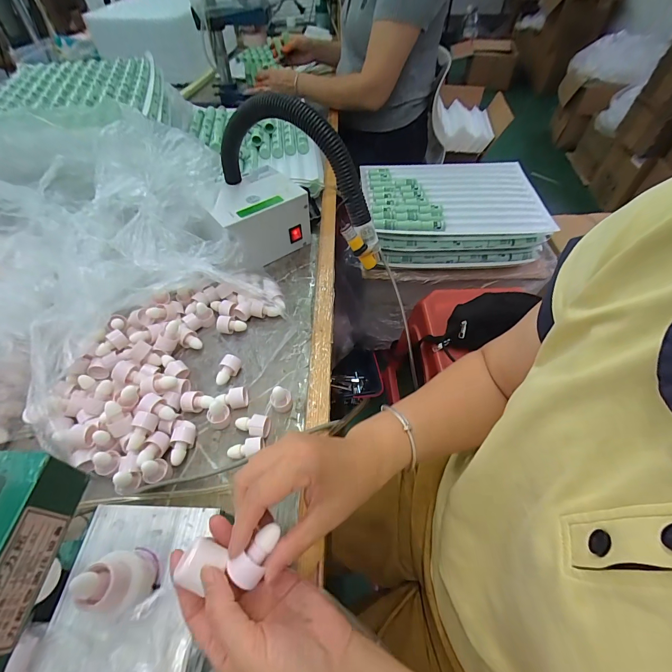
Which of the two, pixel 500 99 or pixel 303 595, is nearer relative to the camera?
pixel 303 595

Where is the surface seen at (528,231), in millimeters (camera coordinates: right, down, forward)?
(466, -253, 821)

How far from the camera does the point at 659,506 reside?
0.505ft

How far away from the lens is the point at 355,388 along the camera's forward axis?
1.213 m

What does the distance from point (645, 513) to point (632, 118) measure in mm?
2362

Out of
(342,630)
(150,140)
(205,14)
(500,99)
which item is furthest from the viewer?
(500,99)

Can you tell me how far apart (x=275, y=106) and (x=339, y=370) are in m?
0.896

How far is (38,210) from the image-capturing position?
449 millimetres

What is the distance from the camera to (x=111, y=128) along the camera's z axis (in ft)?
1.699

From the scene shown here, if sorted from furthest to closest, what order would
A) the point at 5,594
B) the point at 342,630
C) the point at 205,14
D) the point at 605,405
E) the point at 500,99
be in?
the point at 500,99
the point at 205,14
the point at 342,630
the point at 605,405
the point at 5,594

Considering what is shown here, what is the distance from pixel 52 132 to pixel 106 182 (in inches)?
5.12

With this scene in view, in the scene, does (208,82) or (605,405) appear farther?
(208,82)

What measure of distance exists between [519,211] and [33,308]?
0.987 metres

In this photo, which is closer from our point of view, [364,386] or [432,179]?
[432,179]

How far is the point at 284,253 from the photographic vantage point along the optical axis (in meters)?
0.628

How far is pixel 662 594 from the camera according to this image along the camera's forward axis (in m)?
0.140

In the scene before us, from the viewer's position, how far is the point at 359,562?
1.409 ft

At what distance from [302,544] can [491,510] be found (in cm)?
14.4

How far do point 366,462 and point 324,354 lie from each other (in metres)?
0.210

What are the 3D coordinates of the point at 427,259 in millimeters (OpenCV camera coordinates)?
(235, -197, 872)

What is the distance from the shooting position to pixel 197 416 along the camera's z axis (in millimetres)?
431

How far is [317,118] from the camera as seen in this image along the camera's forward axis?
1.327 ft

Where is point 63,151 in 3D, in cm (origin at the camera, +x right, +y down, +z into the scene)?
(-45.6, -30.9, 56.7)
